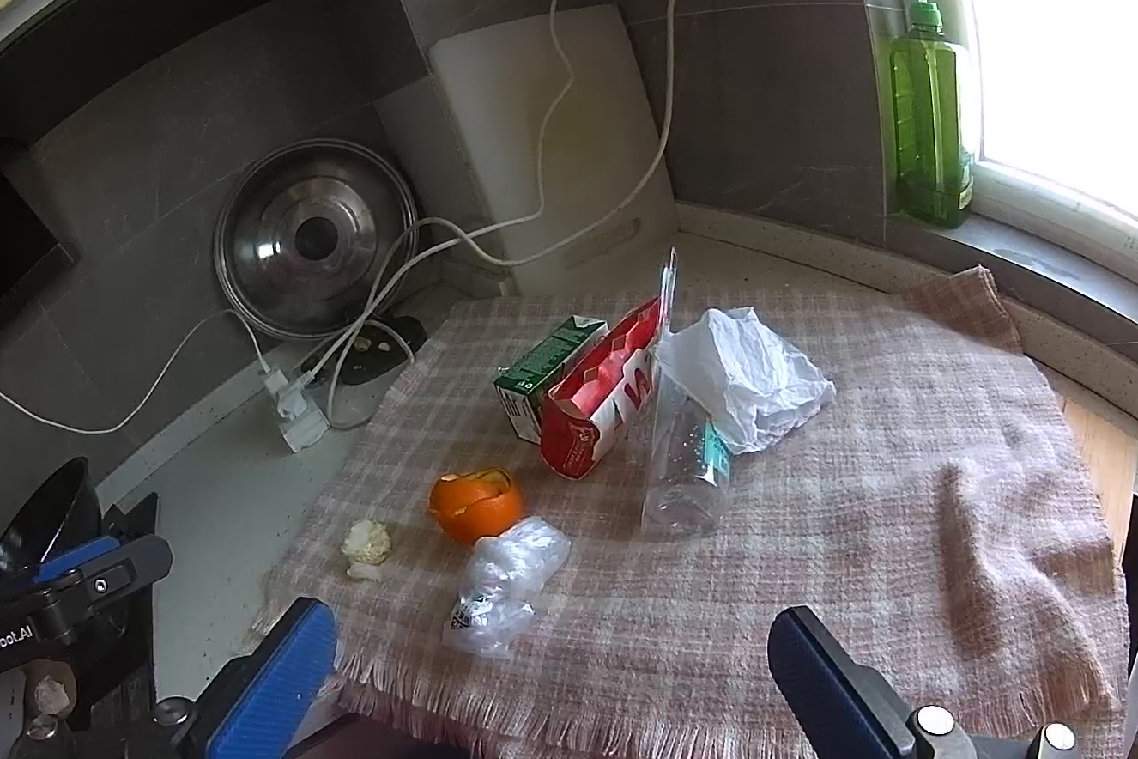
Question: Tell me if the plastic bag @ (510, 567) would slide into a 3 centimetres opening without touching the sides.
A. Yes
B. No
Answer: B

Question: How long is the plastic bag @ (510, 567) in actual size?
A. 10 centimetres
B. 6 centimetres
Answer: A

Question: Nearer to camera: the plastic bag @ (510, 567), or the green plastic bottle?
A. the green plastic bottle
B. the plastic bag
Answer: B

